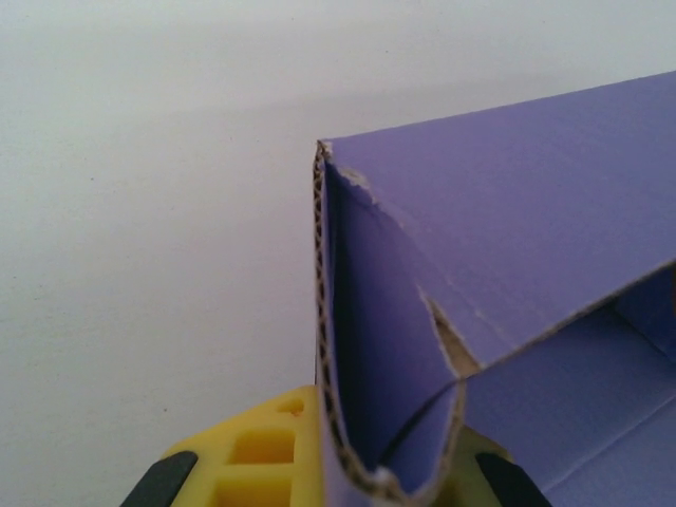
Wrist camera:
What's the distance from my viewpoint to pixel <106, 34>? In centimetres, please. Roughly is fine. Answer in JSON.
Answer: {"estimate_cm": 18}
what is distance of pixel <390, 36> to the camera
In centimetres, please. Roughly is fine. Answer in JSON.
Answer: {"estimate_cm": 21}
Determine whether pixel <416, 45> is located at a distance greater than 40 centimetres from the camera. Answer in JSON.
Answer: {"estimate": false}
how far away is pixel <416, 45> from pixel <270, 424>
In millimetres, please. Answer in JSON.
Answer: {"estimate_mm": 205}
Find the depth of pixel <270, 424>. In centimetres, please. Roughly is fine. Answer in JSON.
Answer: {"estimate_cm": 7}
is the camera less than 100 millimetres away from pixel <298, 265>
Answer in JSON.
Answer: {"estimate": false}
